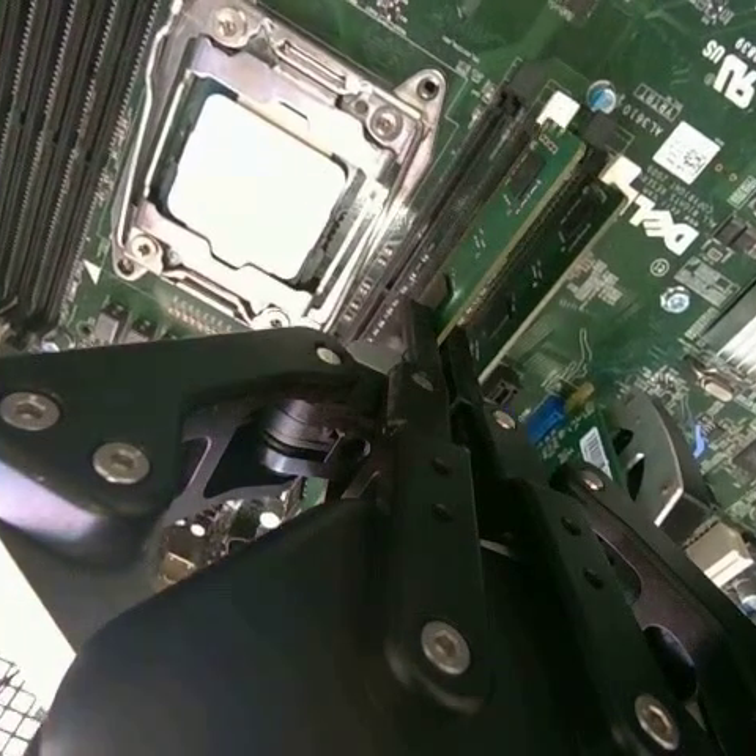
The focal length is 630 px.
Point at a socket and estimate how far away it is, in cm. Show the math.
Position in the image: (259, 175)
Opposite edges: (223, 314), (316, 43)
Size in the image = √((316 - 223)² + (314 - 43)²) = 287 px
Actual size ≈ 8.4 cm
Distance from the camera = focal length · actual size / size in the image = 630 · 8.4 / 287 = 18.4 cm
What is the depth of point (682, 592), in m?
0.100
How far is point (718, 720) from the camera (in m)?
0.085
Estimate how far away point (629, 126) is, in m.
0.161
